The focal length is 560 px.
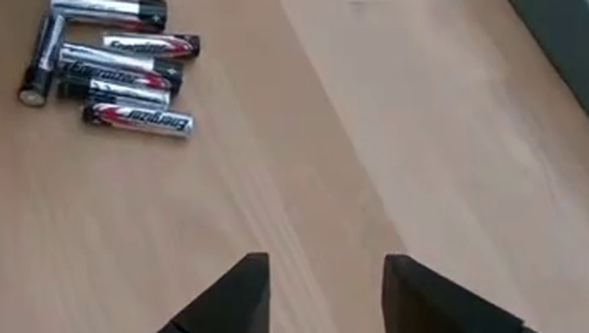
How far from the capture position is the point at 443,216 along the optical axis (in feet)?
0.860

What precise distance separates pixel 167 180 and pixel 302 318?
7.4cm

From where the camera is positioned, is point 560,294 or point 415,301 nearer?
point 415,301

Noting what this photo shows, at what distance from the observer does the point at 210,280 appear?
203 millimetres

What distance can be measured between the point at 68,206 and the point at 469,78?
0.232m

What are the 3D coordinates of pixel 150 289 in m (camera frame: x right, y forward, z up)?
(-0.050, 0.193, -0.043)

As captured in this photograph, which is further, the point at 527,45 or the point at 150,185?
the point at 527,45

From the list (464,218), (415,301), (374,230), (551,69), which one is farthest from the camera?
(551,69)

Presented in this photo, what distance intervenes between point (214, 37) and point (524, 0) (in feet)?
0.741

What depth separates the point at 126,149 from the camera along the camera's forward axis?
0.218m

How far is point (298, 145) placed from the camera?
25.2cm

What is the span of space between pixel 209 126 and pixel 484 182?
14.2cm

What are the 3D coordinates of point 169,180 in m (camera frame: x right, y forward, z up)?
(-0.049, 0.218, -0.005)

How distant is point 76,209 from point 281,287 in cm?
8.0

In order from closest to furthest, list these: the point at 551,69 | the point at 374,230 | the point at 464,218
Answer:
the point at 374,230
the point at 464,218
the point at 551,69

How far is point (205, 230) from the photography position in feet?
0.697

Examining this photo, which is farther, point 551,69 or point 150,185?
point 551,69

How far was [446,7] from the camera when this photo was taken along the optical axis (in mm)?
357

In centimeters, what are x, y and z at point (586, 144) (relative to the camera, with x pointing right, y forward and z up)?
(17.2, 33.5, 1.3)

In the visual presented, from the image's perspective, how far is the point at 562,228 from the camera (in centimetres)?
28.8

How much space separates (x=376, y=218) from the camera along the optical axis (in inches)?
9.71

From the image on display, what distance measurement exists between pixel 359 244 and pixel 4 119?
14.7 cm

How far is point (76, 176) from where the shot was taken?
0.669 ft
